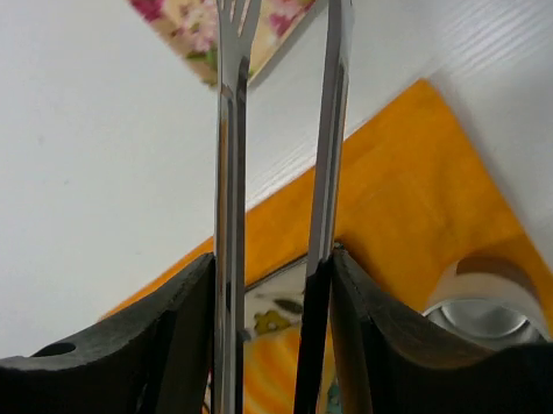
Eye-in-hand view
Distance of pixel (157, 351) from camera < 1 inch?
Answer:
nope
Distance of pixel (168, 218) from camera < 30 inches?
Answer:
yep
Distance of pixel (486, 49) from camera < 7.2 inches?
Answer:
nope
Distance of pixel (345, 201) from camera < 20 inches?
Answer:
yep
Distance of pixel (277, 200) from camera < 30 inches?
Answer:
yep
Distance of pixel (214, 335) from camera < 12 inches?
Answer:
yep
